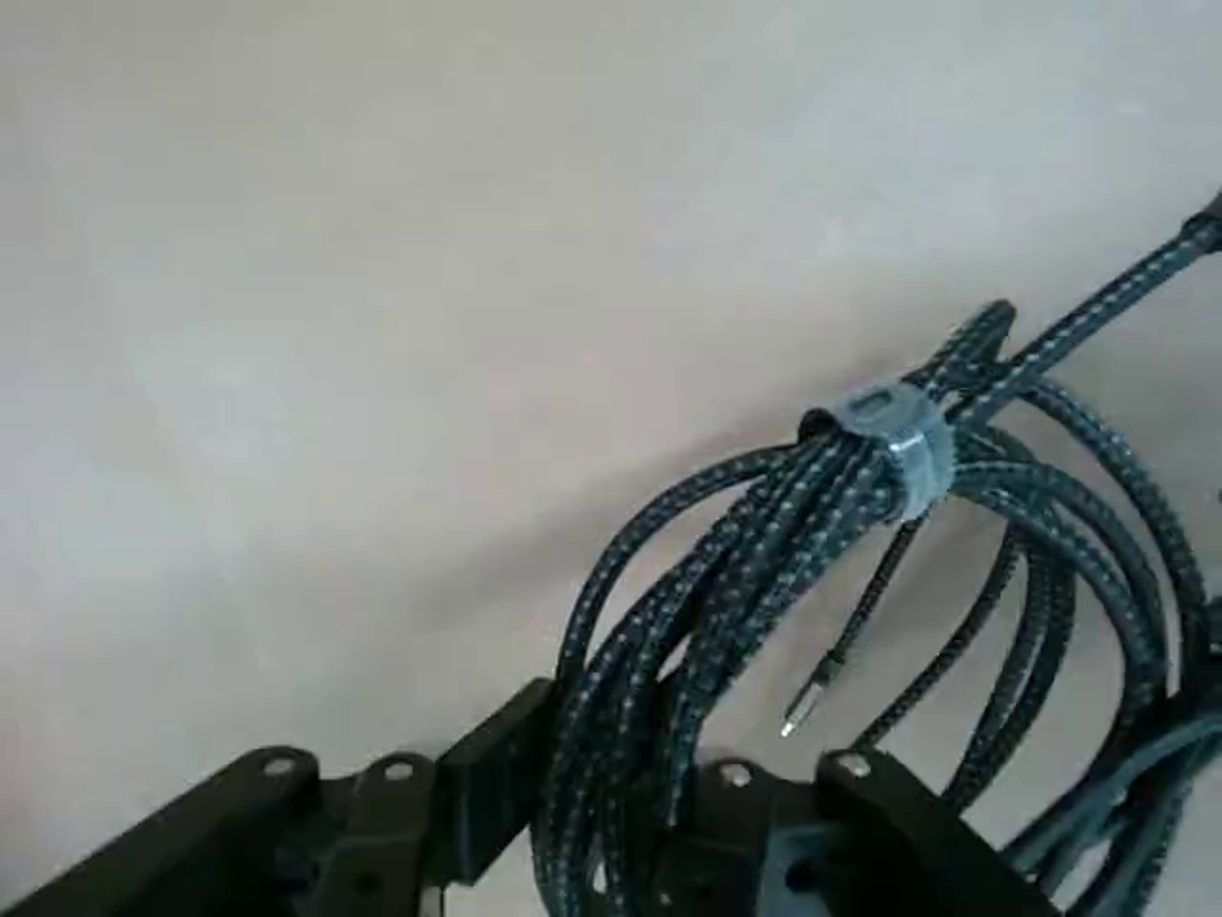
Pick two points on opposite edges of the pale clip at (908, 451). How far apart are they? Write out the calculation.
Actual size: about 2.0 cm
Endpoints: (872, 390), (937, 498)
Apparent size = sqrt((937 - 872)^2 + (498 - 390)^2) = 126 px
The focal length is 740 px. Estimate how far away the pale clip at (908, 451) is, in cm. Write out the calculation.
Depth = focal length * actual size / apparent size = 740 * 2.0 / 126 = 11.7 cm
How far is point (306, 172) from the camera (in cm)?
26.6
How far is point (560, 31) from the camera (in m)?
0.26
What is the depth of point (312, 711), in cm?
29.1
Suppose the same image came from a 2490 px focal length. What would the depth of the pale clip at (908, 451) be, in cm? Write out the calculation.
Depth = focal length * actual size / apparent size = 2490 * 2.0 / 126 = 39.5 cm
